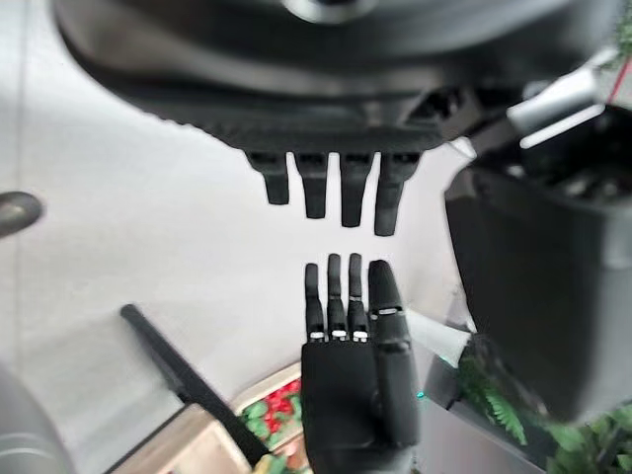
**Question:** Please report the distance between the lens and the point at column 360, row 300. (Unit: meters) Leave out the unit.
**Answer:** 0.27

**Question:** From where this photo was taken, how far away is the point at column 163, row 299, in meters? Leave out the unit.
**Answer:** 0.69

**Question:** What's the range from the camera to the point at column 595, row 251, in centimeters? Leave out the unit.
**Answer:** 6

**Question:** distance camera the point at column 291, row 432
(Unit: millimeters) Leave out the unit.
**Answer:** 1057

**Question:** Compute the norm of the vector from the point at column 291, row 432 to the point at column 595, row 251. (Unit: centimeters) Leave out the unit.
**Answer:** 121

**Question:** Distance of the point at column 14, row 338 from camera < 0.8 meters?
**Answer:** yes

